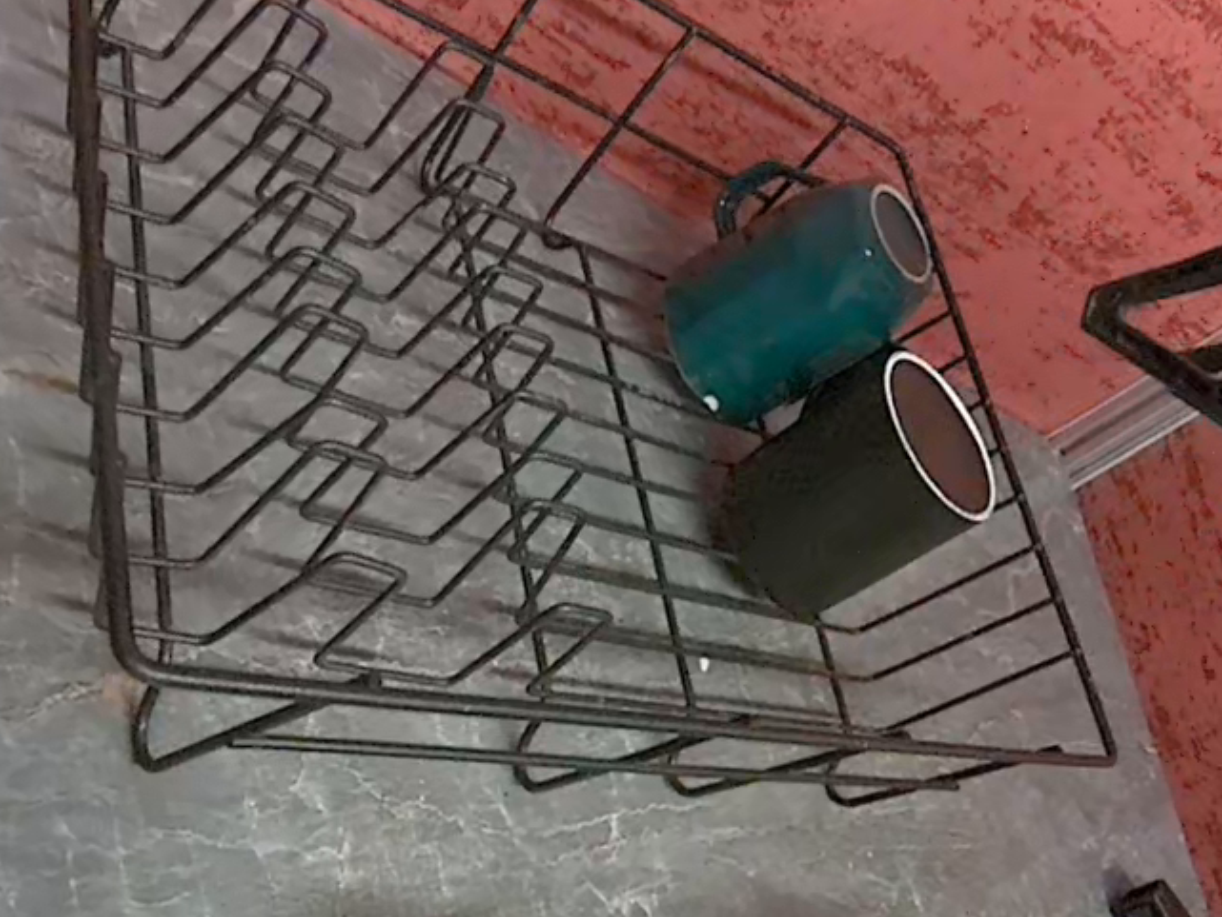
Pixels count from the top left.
Q: Looking from the bottom of the picture upward, is the teal mug near [797, 300] seen earlier than the black mug near [860, 490]?
A: No.
Q: With sorted(objs, key=lambda o: -o.x), would the black mug near [860, 490] appear after or before a detection at the image's centre column?
A: Before.
